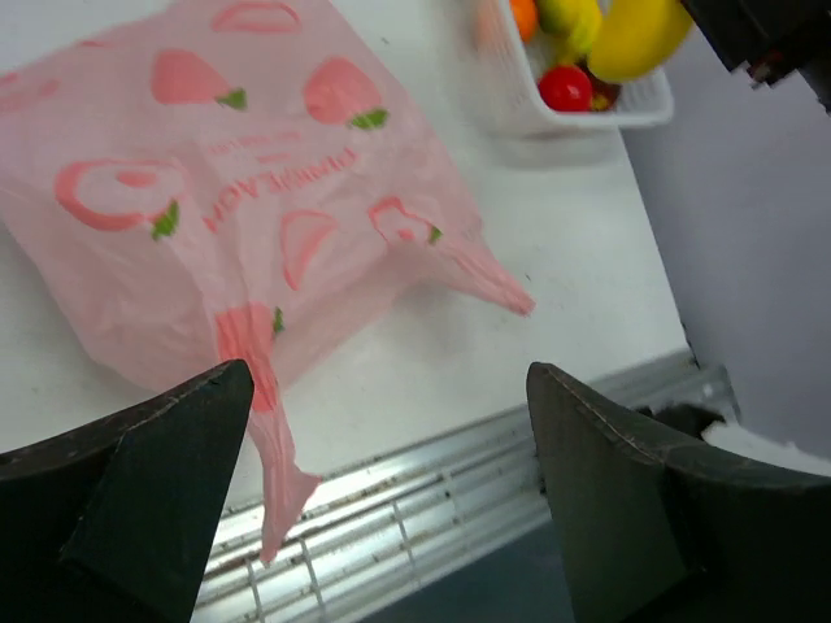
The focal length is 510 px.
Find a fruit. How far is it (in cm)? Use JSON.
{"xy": [642, 31], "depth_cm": 35.8}
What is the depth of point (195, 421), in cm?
11.5
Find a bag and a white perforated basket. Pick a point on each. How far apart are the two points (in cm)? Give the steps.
Bag: at (226, 188), depth ≈ 33.4 cm
White perforated basket: at (495, 74), depth ≈ 65.6 cm
Offset in the image plane ≈ 32.7 cm
Depth offset = 65.6 − 33.4 = 32.2 cm
Straight-line distance = √(offset in the image plane² + depth offset²) = √(32.7² + 32.2²) = 45.9 cm
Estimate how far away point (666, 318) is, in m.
0.757
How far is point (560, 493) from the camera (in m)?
0.120
